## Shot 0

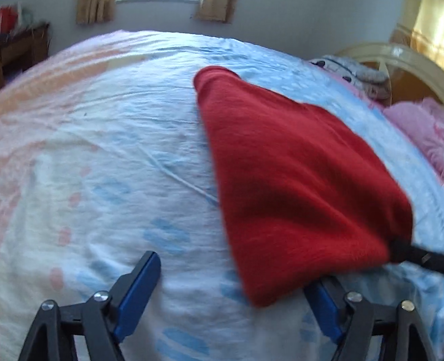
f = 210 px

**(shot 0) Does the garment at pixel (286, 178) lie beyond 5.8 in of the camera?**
No

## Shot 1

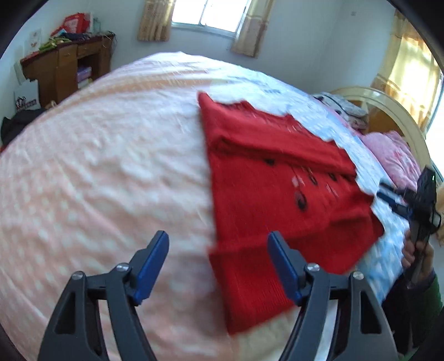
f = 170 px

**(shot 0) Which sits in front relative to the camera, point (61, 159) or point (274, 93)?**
Point (61, 159)

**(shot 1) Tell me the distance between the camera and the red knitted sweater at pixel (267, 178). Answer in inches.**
Around 9.0 in

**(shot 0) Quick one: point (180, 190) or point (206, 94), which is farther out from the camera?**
Point (206, 94)

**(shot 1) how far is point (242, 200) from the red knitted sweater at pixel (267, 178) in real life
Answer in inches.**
Around 2.4 in

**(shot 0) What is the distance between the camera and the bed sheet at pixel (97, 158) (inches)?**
Around 6.2 in

